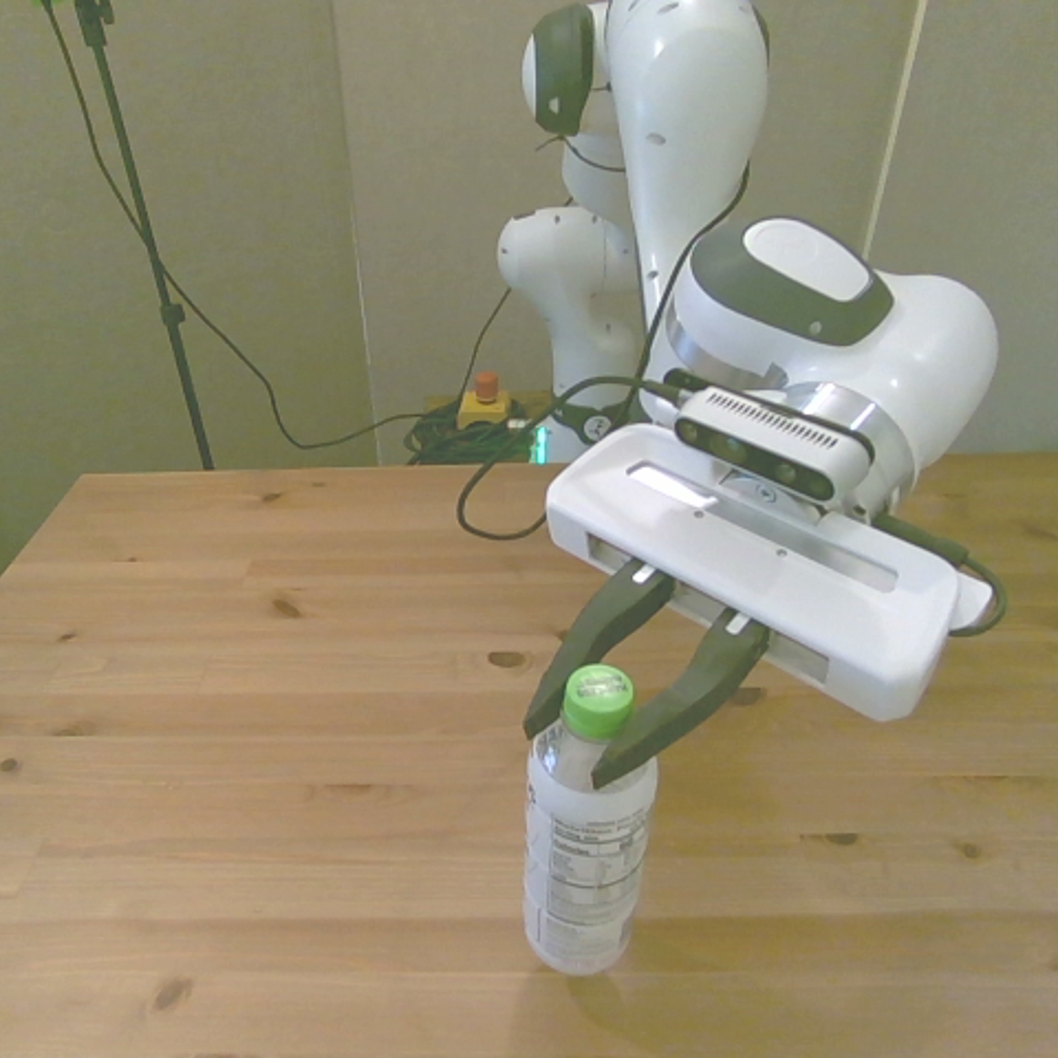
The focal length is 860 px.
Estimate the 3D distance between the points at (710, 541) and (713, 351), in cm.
12.4
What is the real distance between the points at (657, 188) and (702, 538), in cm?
32.6
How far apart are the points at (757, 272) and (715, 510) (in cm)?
12.8
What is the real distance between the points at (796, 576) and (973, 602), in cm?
7.3
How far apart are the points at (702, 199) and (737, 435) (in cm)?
26.7
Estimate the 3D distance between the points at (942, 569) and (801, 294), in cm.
15.7
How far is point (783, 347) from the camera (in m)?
0.449
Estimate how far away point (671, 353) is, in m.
0.502
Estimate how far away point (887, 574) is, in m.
0.376
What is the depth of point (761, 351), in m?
0.458
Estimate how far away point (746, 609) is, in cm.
38.0
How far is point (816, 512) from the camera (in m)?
0.403
